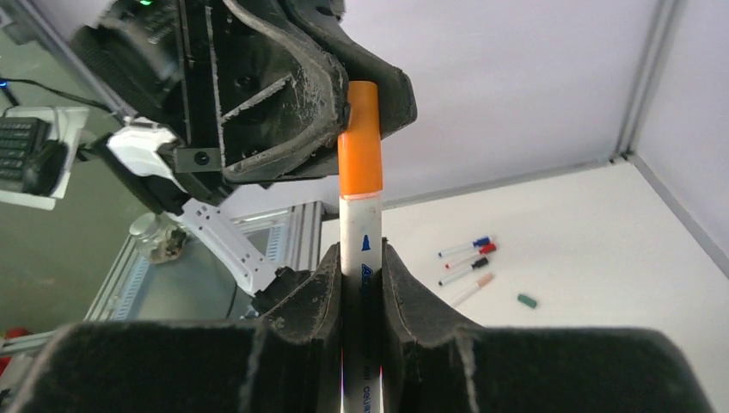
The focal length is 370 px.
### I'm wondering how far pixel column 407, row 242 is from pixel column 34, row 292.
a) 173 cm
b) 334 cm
a

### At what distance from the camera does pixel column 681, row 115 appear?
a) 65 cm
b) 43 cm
a

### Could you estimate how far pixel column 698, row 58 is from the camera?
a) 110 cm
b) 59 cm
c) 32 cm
b

